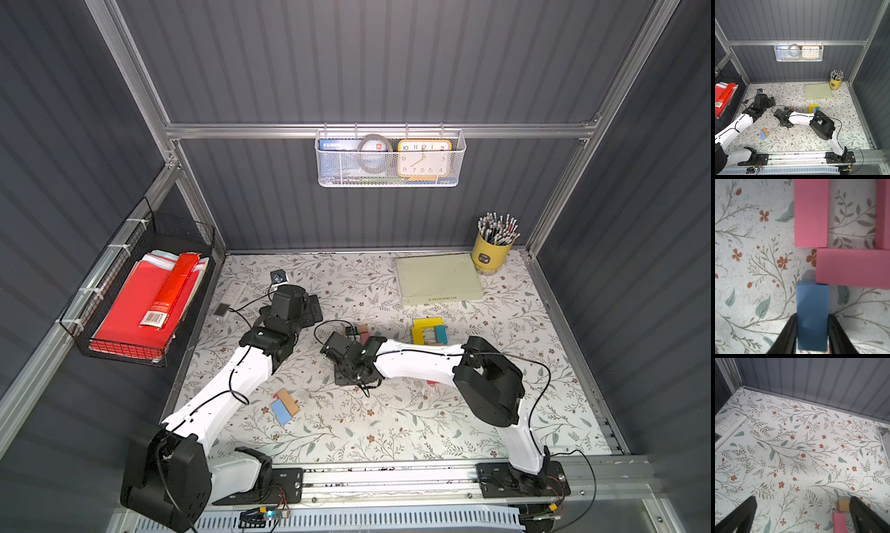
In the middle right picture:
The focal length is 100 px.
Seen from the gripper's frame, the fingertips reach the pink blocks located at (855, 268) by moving 0.033 metres right, 0.051 metres up and 0.007 metres forward.
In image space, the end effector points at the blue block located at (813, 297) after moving up.
